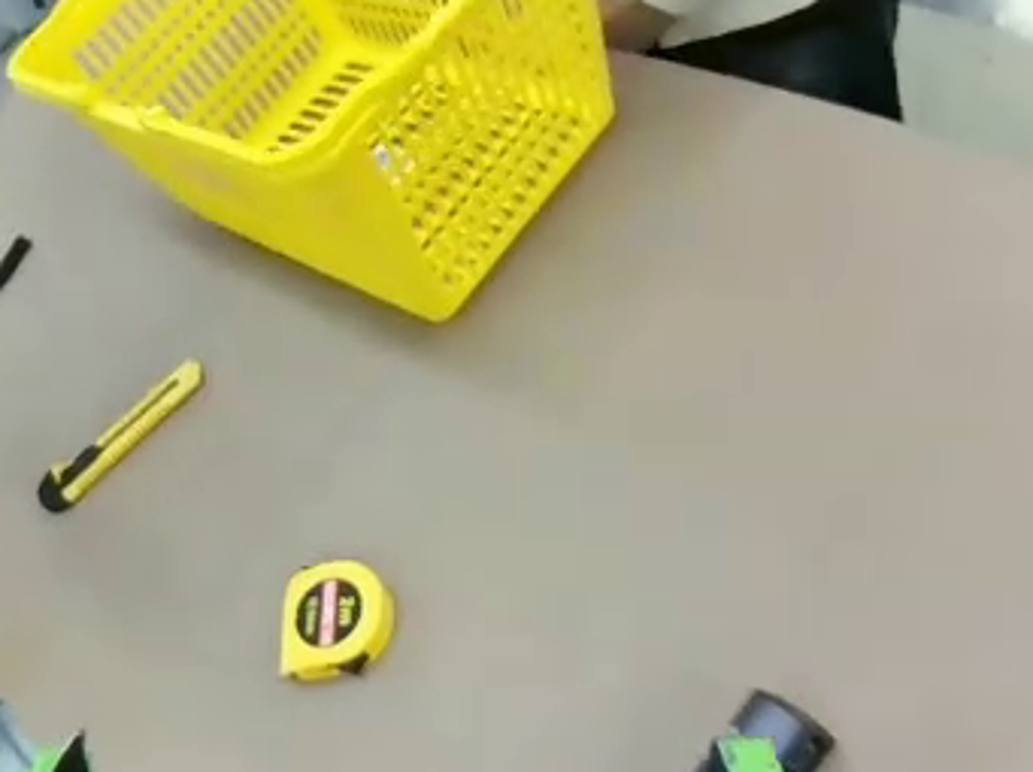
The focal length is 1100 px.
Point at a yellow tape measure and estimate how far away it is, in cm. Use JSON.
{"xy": [337, 625], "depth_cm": 56.0}
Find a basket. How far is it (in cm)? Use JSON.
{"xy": [343, 40], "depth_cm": 83.7}
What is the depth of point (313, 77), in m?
0.84
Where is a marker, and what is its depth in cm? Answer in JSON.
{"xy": [19, 246], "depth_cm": 92.6}
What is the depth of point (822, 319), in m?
0.55
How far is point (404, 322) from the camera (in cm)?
67.7
